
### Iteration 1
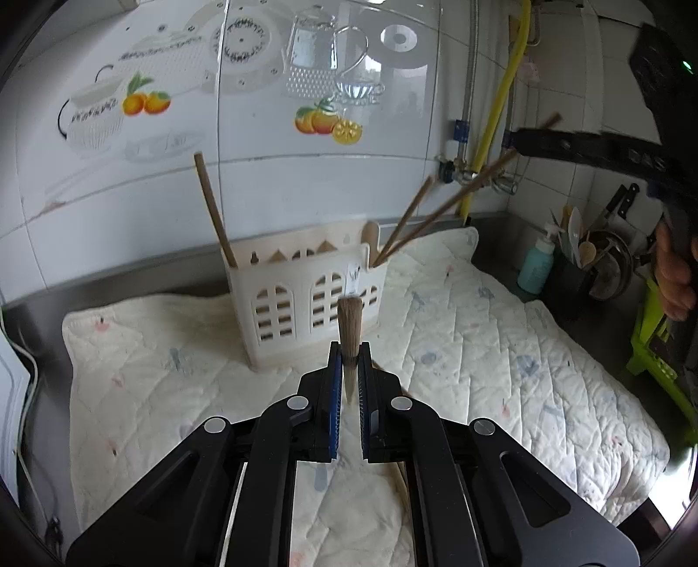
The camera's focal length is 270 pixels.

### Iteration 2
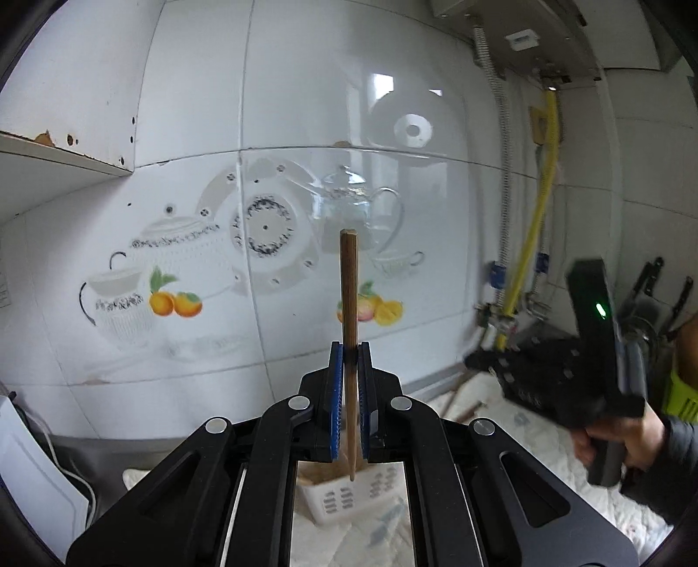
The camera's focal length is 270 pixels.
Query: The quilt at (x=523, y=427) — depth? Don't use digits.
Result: thirty-nine centimetres
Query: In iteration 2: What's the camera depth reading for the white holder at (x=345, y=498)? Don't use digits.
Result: twenty-five centimetres
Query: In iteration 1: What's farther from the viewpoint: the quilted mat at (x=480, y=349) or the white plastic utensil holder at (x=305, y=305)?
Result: the quilted mat
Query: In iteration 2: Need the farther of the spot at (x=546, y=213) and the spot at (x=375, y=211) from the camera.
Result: the spot at (x=546, y=213)
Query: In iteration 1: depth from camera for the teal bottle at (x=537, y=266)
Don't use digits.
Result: forty-eight centimetres
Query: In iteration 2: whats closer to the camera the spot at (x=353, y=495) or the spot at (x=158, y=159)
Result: the spot at (x=158, y=159)
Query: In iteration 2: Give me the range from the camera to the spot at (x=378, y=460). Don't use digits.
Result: seven centimetres
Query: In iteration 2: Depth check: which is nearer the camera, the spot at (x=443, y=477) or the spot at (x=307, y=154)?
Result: the spot at (x=443, y=477)
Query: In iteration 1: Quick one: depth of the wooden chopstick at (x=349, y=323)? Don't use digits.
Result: thirteen centimetres
